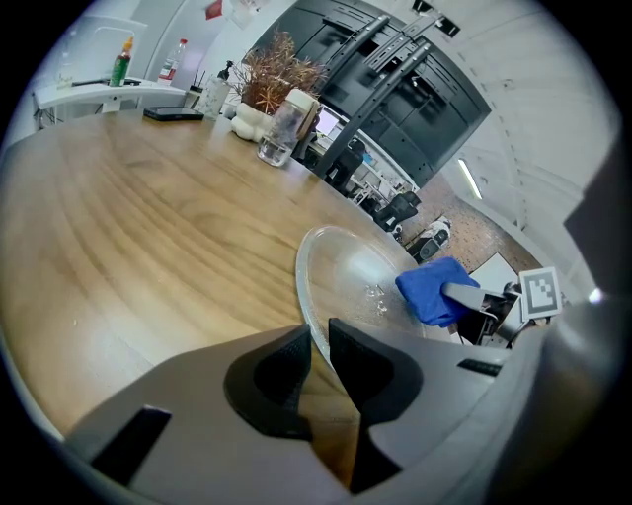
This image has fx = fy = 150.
**Tell me the depth offset from the surface at (396, 316) to the surface at (452, 191). (Unit: cm) Leave out the unit.**
314.8

**How far back from the lens is the cloth near (434, 290)? (Unit: cm) Leave out the unit.**
21.9

**What is the true 3D distance from the cloth near (434, 290) to the surface at (355, 229)? (Unit: cm) Leave out the unit.**
20.6

**From where the camera stands, is the surface at (340, 318) or the surface at (298, 204) closer?**
surface at (340, 318)

**Looking from the camera, how much further away is the surface at (355, 229) than the surface at (207, 143)? (Unit: cm) Leave out the unit.**
14.5

**From this vantage point, how far off is the surface at (239, 284)? (Unit: cm) Leave out the unit.**
10.1

**How far is the surface at (298, 204) to the surface at (396, 316)? (Unit: cm) Leave out the unit.**
23.4

